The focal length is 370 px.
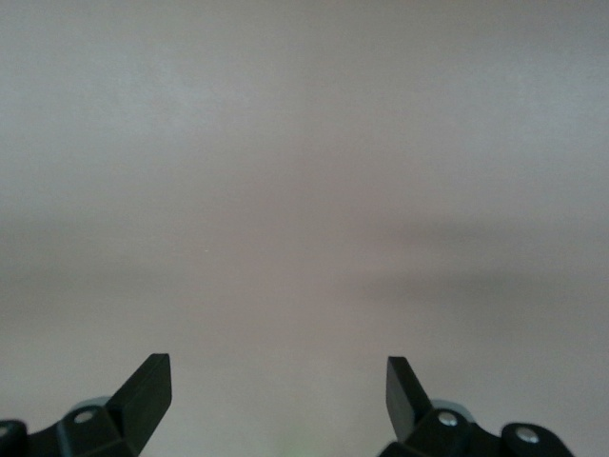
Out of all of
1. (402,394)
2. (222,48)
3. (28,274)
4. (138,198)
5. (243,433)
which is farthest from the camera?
(243,433)

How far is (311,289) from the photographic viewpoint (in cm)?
57.4

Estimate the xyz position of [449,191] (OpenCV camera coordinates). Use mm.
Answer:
(206, -55, 532)

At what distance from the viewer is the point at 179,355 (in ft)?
1.998

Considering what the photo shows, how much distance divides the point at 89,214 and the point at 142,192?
0.092 metres

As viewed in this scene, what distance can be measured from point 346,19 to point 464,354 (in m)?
0.531

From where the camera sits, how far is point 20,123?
1.733ft

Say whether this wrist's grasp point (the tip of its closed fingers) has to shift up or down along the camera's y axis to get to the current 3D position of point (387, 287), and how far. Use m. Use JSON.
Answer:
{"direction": "down", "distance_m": 0.028}

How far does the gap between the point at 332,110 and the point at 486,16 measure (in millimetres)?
232

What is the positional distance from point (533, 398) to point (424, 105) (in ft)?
1.670

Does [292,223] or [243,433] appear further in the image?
[243,433]

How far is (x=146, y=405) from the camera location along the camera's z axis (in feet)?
0.417

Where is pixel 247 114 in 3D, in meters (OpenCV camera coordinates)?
(-0.083, -0.162, 0.516)

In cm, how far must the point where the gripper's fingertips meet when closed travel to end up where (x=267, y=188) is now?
39.7

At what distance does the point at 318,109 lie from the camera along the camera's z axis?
1.677 feet

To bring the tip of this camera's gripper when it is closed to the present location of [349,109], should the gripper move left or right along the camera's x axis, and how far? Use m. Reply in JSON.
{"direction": "right", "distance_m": 0.070}

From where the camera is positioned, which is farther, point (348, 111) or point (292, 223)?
point (292, 223)

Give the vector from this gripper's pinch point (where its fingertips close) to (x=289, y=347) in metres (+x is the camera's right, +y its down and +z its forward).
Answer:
(-0.017, 0.131, 0.435)

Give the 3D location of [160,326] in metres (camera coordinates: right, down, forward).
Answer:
(-0.239, 0.157, 0.598)

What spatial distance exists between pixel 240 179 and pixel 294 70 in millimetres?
168

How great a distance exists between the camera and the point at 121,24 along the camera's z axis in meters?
0.493

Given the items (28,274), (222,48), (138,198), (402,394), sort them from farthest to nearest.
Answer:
(28,274) → (138,198) → (222,48) → (402,394)

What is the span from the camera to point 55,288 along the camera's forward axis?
23.15 inches

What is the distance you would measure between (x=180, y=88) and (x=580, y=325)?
702mm

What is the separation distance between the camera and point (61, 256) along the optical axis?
57.5 centimetres

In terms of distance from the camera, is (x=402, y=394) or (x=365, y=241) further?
(x=365, y=241)

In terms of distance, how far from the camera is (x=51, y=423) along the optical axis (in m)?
0.649
